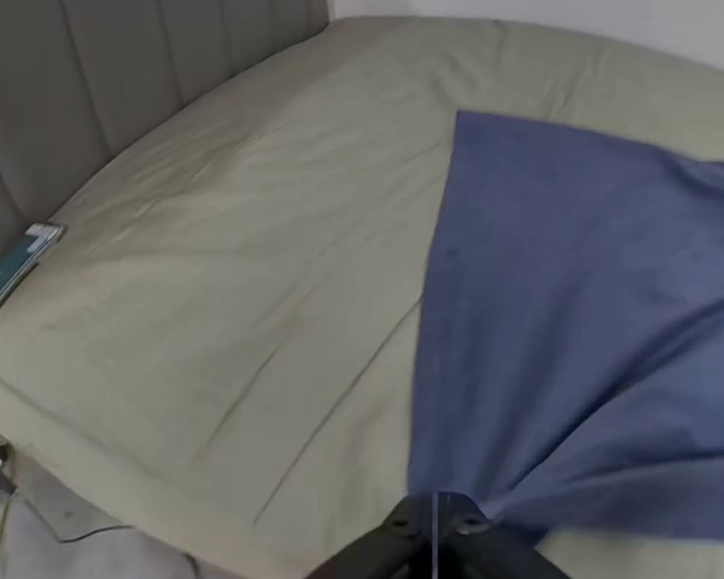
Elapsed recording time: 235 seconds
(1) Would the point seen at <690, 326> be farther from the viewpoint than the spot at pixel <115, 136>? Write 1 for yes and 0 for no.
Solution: 0
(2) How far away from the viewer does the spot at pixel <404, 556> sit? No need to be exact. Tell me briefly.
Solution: Its depth is about 0.08 meters.
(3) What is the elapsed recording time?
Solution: 235 seconds
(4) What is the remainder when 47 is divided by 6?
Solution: 5
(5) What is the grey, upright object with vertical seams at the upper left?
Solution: It appears to be a padded headboard.
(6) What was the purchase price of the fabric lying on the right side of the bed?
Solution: The photo does not show its price, so I cannot tell.
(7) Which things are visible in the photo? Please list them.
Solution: A bed, a headboard, a cloth, a cable and a gripper
